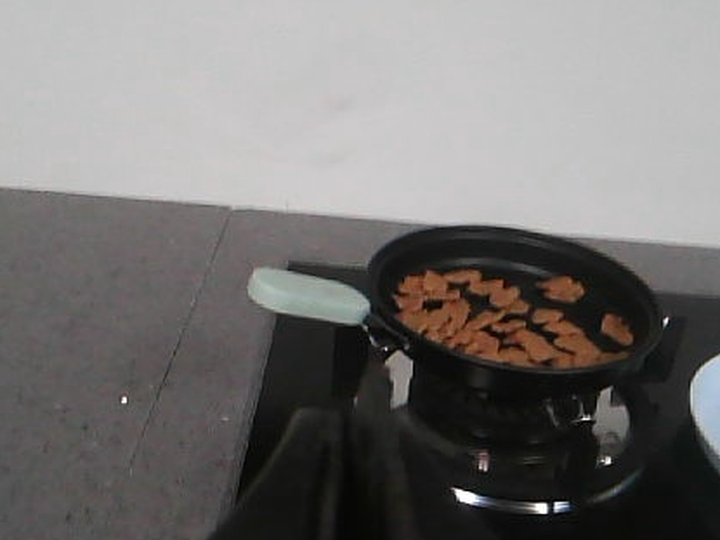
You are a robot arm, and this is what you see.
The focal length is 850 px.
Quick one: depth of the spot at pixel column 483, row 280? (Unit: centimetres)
The camera is separated from the spot at pixel column 483, row 280 by 53 cm.
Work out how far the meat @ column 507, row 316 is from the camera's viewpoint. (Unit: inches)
The meat @ column 507, row 316 lies at roughly 19 in from the camera.
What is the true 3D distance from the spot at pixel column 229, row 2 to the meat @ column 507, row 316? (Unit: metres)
A string stretched from the spot at pixel column 229, row 2 to the meat @ column 507, row 316 would measure 0.36 m.
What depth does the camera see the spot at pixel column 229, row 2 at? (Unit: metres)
In this image, the depth of the spot at pixel column 229, row 2 is roughly 0.68 m.
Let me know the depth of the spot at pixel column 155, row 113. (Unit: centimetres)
The z-distance from the camera to the spot at pixel column 155, row 113 is 73 cm.
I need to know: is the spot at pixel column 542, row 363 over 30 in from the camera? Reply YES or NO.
NO.
